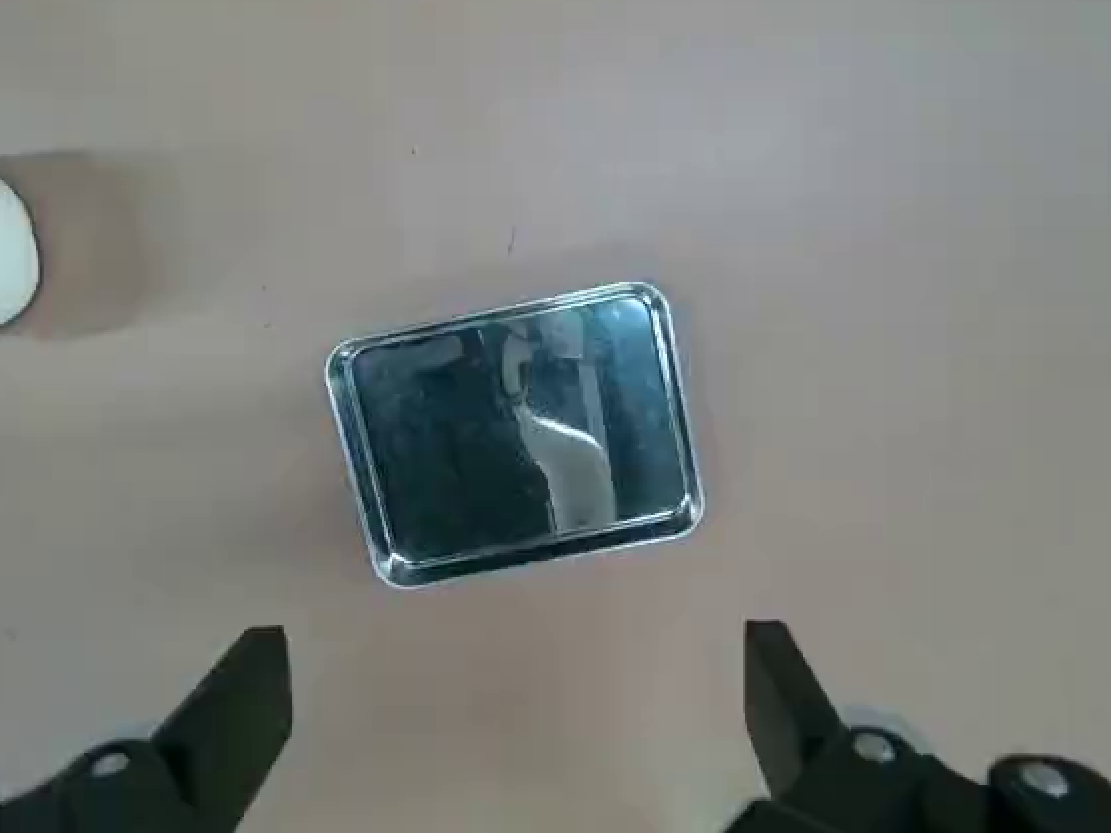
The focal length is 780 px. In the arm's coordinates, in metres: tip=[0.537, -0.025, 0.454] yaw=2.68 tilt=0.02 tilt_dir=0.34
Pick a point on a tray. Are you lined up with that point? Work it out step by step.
Tray: at (514, 436)
Going straight down, the gripper lands at: (563, 355)
Error right in the image: about -0.039 m
Error up in the image: about -0.063 m
Image right, in the arm's axes = (cos(yaw), sin(yaw)) = (cos(2.68), sin(2.68)) = (-0.895, 0.445)
Image up, in the arm's axes = (-sin(yaw), cos(yaw)) = (-0.445, -0.895)
Move = error right * image right + error up * image up = -0.039 * (-0.895, 0.445) + (-0.063) * (-0.445, -0.895) = (0.063, 0.039) m
Target = tip + move = (0.537, -0.025) + (0.063, 0.039) = (0.600, 0.014) m
Length of the move = sqrt(0.063^2 + 0.039^2) = 0.074 m
Lined up (within 0.02 m)? 0.074 >= 0.02, so no
